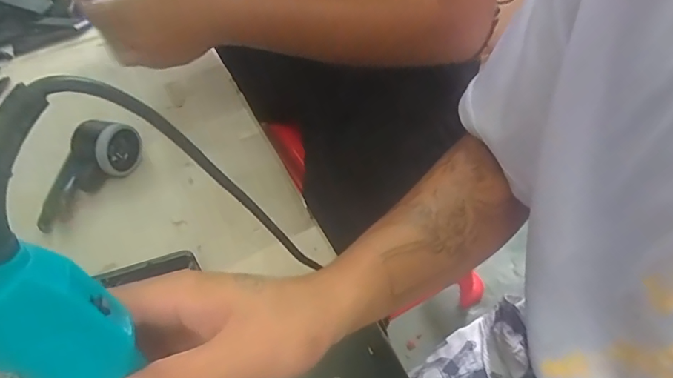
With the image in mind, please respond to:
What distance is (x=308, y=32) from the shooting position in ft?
1.548

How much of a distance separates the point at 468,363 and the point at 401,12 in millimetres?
385

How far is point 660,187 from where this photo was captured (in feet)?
0.830

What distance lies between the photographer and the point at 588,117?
0.276 meters

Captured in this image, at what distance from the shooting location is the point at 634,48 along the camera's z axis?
0.239m

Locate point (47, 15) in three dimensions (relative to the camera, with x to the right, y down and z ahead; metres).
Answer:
(-0.503, -0.301, 0.825)

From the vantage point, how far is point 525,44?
34.0 centimetres

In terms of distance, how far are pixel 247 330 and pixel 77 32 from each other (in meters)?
0.765

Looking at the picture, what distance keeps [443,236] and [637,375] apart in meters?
0.152

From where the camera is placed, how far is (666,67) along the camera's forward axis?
22.9cm

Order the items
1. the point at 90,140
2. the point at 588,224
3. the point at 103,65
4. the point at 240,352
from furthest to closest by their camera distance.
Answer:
the point at 103,65 > the point at 90,140 > the point at 588,224 > the point at 240,352

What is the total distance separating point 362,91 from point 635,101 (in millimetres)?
482

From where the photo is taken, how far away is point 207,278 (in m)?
0.245

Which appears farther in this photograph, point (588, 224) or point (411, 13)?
point (411, 13)

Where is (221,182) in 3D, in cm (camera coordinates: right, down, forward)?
(-5.6, -0.3, 23.1)

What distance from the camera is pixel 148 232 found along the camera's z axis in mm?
498

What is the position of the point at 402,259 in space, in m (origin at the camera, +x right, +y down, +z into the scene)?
(0.044, 0.047, 0.316)

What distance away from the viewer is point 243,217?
498mm

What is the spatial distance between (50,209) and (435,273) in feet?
1.358

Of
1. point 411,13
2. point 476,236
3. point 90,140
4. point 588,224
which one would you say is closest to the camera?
point 588,224

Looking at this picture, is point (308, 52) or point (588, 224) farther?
point (308, 52)

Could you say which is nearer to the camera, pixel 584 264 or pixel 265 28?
pixel 584 264

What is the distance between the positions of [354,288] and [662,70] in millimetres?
196
